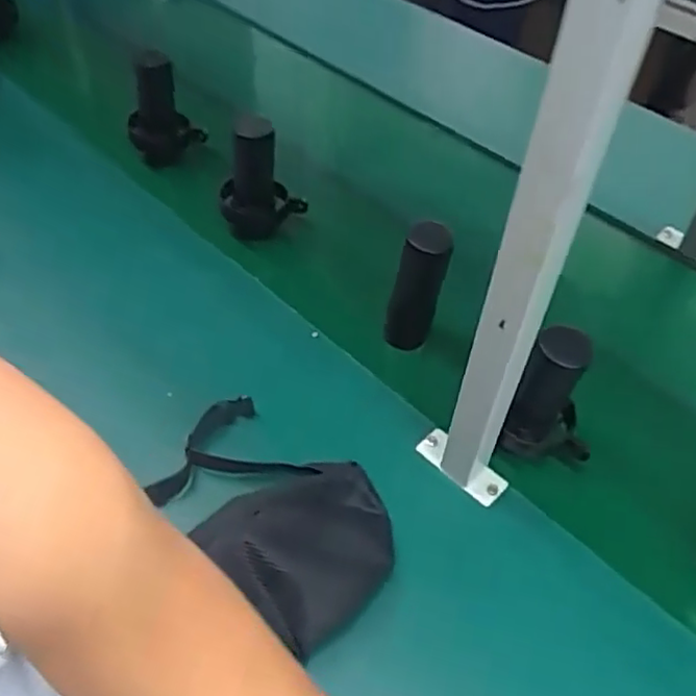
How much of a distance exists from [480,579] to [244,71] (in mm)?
1388

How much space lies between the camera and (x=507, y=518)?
689mm

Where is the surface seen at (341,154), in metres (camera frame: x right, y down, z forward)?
(-0.016, -0.456, 1.587)

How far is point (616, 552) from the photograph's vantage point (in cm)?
71.5

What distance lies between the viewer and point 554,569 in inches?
25.69

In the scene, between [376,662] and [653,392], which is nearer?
[376,662]

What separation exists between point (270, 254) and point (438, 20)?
865mm

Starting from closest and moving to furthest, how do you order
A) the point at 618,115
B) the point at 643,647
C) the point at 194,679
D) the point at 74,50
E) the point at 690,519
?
the point at 194,679
the point at 643,647
the point at 690,519
the point at 618,115
the point at 74,50

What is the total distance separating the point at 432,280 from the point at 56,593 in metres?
0.58

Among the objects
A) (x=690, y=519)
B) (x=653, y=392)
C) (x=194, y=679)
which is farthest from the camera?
(x=653, y=392)

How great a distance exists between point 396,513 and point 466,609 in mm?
114

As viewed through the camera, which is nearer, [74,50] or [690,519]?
[690,519]

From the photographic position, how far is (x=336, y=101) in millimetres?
1441

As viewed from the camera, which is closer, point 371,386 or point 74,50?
point 371,386

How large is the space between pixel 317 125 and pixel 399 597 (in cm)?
119.7

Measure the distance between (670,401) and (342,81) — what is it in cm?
92.1

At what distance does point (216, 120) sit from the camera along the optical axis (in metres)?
1.21

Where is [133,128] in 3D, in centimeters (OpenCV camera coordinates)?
(-33.0, -33.8, 103.5)

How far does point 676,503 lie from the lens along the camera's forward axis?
27.90 inches

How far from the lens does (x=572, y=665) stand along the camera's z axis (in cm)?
61.4

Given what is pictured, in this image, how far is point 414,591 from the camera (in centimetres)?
67.0

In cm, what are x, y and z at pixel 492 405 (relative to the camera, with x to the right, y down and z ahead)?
(13.5, 5.4, 62.6)

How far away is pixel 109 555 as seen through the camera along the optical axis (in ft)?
0.85
